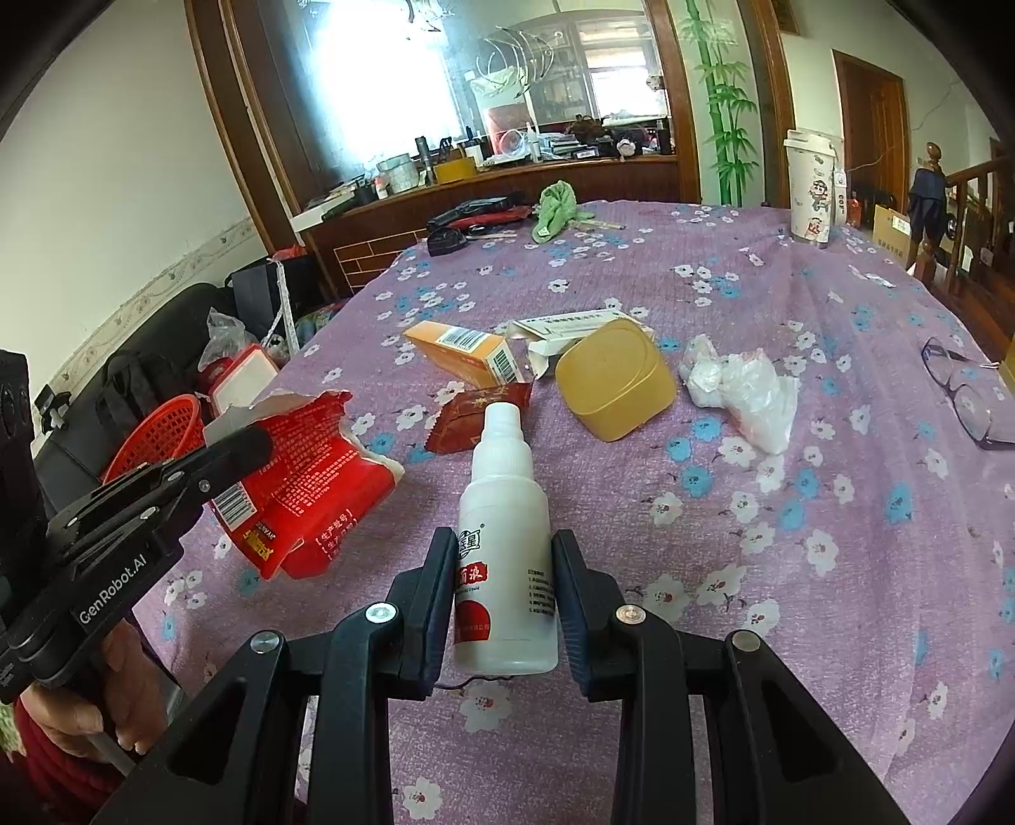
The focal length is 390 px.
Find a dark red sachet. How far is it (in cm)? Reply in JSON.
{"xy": [473, 416], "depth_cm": 23.9}
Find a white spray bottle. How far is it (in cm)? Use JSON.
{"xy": [505, 534], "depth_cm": 10.8}
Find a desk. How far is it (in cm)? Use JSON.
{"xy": [793, 540], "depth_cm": 15.5}
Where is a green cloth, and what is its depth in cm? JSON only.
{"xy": [556, 207], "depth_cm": 54.2}
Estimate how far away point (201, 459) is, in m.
0.123
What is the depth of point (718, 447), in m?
0.211
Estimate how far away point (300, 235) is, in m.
1.124
